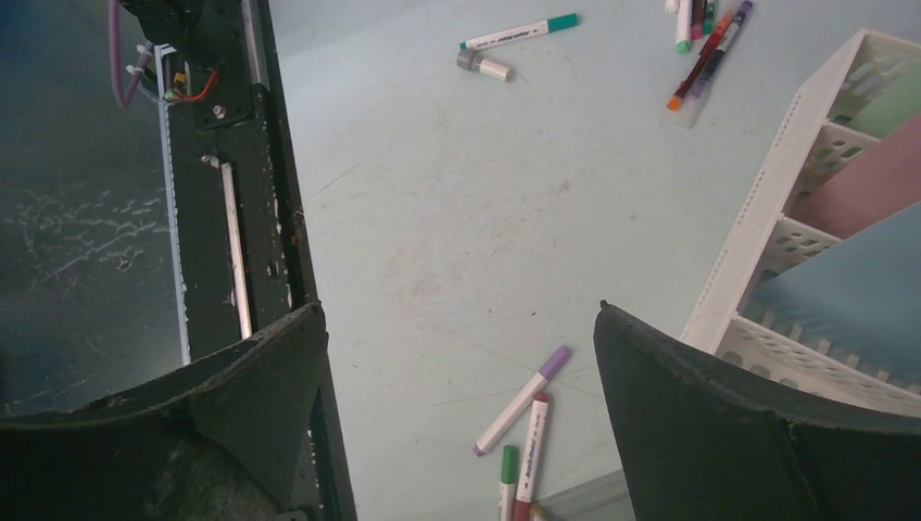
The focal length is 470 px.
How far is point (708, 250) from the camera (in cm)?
42.6
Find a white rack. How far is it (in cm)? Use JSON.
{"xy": [839, 143], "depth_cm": 35.1}
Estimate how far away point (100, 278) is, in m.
0.52
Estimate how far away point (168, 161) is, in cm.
52.9
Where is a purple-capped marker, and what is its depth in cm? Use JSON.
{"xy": [560, 355], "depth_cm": 42.4}
